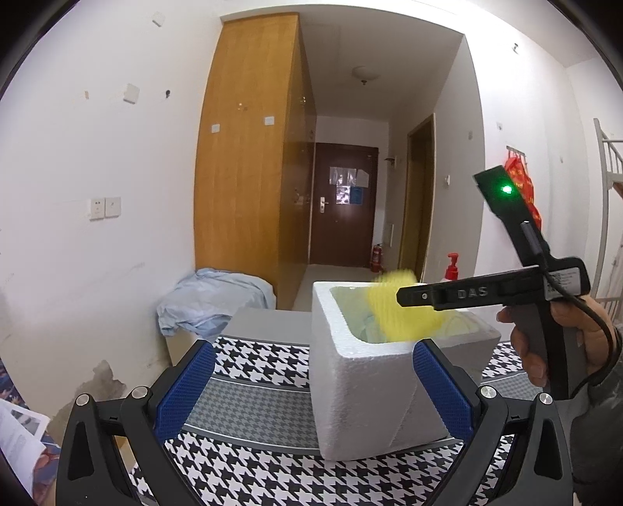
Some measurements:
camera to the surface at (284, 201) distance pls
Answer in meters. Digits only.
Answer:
1.569
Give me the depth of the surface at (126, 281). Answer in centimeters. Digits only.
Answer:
85.2
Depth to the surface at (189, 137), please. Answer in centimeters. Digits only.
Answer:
118.7
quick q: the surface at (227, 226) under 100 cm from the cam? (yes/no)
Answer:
No.
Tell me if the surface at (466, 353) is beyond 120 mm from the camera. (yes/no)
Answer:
Yes.
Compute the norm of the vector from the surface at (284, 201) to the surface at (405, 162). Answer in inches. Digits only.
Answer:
79.5
